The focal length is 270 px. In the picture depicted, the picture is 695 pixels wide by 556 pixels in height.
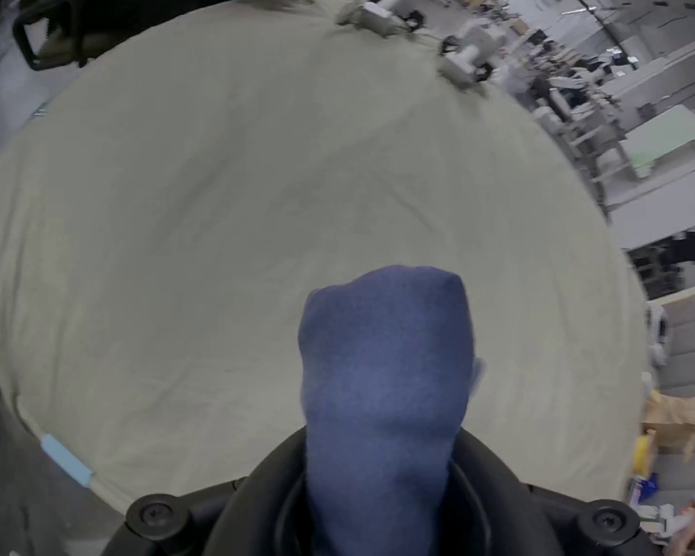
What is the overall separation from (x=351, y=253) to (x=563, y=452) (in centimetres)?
40.3

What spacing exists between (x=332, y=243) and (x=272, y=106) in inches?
6.95

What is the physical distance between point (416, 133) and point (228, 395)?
36.3 cm

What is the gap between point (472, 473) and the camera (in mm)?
57

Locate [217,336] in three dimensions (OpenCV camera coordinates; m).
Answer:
(-0.088, 0.038, 0.169)

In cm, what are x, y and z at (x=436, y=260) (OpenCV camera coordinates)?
(8.9, -1.8, 26.3)

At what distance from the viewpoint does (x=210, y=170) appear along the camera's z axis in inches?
8.15

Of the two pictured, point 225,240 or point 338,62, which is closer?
point 225,240

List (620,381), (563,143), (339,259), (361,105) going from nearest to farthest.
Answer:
(339,259) → (361,105) → (620,381) → (563,143)

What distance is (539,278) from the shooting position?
0.334 m

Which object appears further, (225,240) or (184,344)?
(225,240)

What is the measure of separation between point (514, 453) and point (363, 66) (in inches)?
22.50

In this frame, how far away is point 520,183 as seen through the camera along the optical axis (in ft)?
1.356

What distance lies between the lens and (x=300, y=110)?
0.268 m

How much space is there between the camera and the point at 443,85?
0.436m

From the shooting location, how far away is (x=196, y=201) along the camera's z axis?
19.4cm

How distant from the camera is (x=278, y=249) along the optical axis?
0.678ft

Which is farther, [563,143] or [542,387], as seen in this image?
[563,143]

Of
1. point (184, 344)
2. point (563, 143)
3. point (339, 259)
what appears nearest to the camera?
point (184, 344)

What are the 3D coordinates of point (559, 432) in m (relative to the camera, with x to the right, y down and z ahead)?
(0.286, 0.213, 0.256)

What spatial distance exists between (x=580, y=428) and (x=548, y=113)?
11.255 feet

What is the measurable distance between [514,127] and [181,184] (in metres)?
0.700

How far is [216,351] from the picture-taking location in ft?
0.544
